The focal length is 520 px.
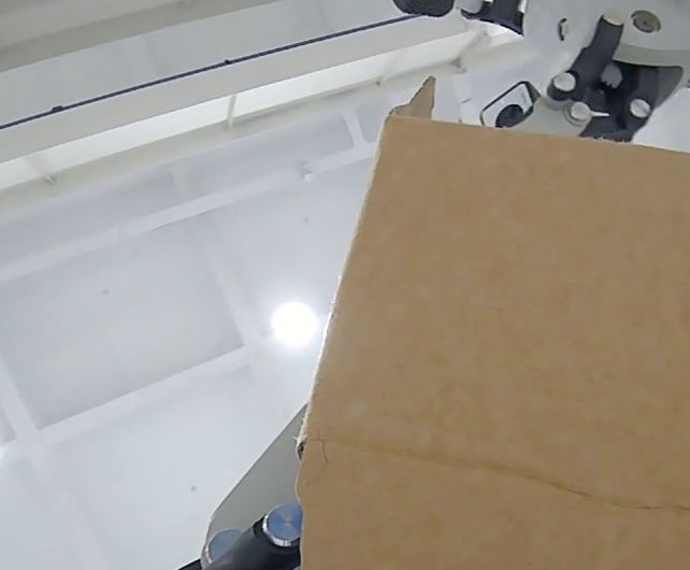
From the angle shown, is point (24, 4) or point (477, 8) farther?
point (24, 4)

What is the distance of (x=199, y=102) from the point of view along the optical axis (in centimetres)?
497.7

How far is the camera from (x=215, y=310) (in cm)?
602.0

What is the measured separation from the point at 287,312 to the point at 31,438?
3.18 metres

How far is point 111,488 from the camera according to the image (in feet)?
18.86

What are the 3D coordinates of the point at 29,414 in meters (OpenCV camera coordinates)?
(-3.631, 1.467, 5.671)

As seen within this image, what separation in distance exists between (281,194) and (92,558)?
4.75m

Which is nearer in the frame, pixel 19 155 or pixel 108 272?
pixel 19 155

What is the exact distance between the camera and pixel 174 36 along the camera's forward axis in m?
5.59

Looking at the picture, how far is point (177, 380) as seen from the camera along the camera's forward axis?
591.9cm

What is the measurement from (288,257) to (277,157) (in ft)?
3.65

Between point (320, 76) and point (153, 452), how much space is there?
4449 mm

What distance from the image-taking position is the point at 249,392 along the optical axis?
6042 millimetres

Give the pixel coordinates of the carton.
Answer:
(580, 490)

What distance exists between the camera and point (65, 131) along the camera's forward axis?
15.662 feet

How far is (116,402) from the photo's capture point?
19.016ft

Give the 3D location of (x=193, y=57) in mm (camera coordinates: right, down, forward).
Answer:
(-1584, -2256, 5619)

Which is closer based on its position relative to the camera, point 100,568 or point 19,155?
point 19,155
